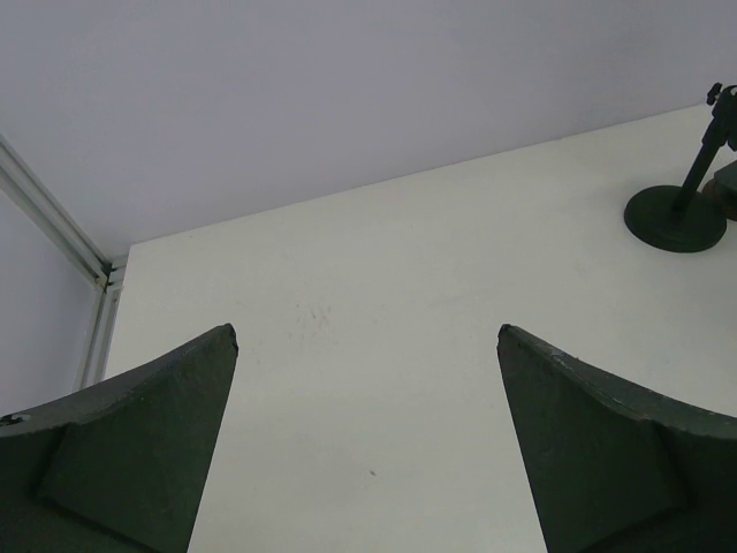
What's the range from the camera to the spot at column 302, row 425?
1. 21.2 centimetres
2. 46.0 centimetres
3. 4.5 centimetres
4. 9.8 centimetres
2.
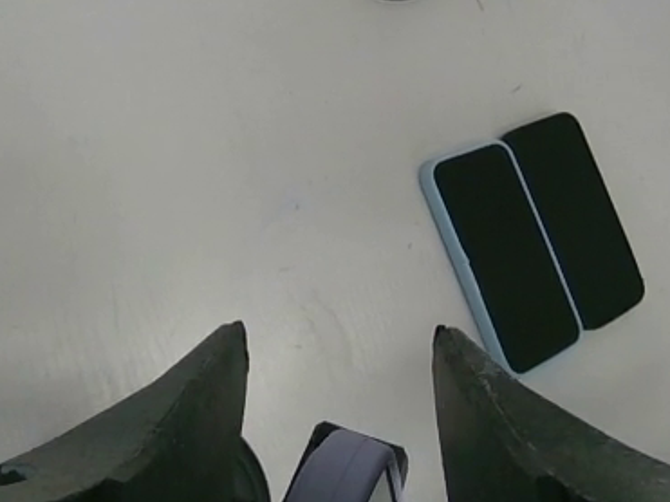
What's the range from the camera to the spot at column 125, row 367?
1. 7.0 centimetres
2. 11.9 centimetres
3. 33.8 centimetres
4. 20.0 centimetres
3.
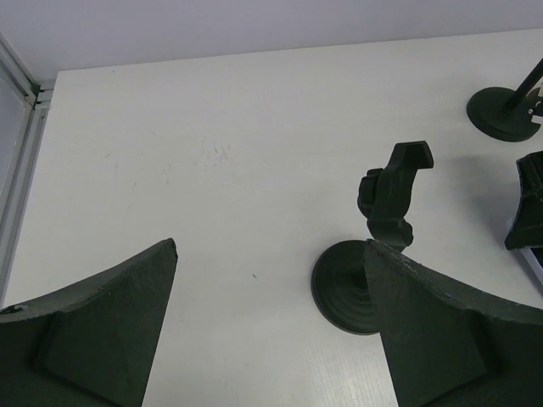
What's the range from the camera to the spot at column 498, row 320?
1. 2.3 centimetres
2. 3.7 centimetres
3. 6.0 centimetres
3.
